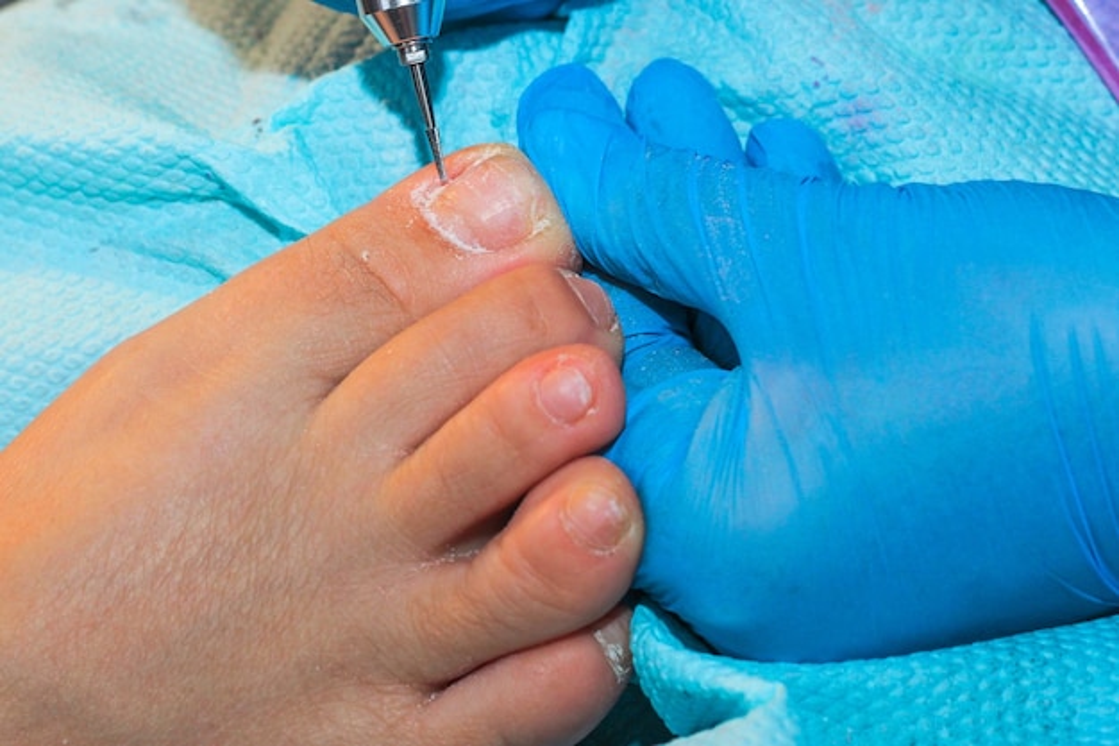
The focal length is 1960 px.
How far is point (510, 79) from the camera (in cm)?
36.8
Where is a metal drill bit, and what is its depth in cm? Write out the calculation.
Location: (428, 117)
Opposite edges: (417, 63), (444, 179)
Span in the image = sqrt((444 - 417)^2 + (179 - 63)^2) = 119 px
Actual span: about 1.9 cm
Distance from the camera = focal length * actual span / span in the image = 1960 * 1.9 / 119 = 31.3 cm
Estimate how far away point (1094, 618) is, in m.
0.315
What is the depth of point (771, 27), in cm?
36.1
